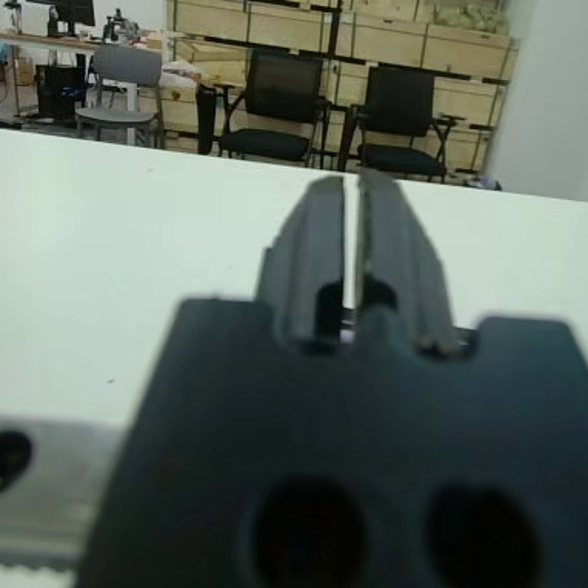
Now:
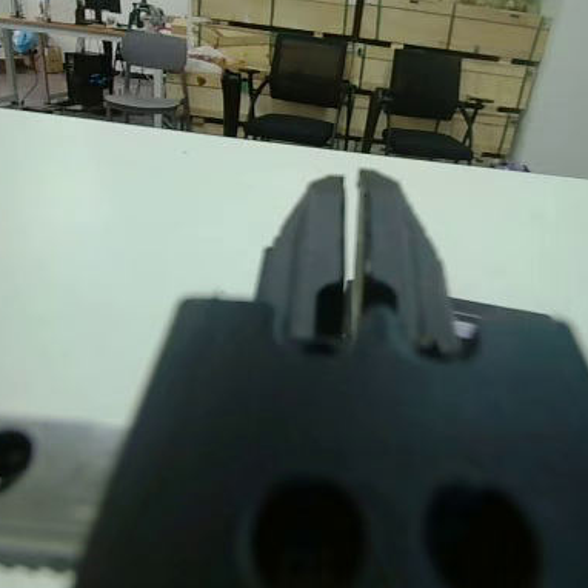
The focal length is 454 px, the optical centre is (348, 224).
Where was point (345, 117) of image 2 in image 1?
[321, 133]
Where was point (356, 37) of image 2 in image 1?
[331, 55]
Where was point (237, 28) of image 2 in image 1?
[213, 43]
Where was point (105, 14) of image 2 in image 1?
[78, 27]
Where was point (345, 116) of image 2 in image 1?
[321, 131]
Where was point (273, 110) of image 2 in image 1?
[248, 125]
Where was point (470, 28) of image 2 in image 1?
[442, 48]
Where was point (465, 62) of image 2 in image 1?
[438, 80]
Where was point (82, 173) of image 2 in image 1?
[43, 192]
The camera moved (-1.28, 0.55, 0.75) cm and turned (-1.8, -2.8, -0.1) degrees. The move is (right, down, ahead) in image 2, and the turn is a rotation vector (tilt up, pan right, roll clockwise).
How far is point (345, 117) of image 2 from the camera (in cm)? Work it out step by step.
Same point in image 1: (321, 133)
Lens distortion: small
Without the rotation = (321, 133) rotated by (1.8, 2.8, 0.1) degrees = (343, 118)
Shift in x = 343 - 345 = -2 px, too small to triangulate
Depth: about 292.9 cm
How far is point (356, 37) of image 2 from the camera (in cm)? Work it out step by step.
Same point in image 1: (331, 55)
Lens distortion: small
Without the rotation = (331, 55) rotated by (1.8, 2.8, 0.1) degrees = (353, 39)
Shift in x = 353 - 356 = -3 px, too small to triangulate
Depth: about 293.1 cm
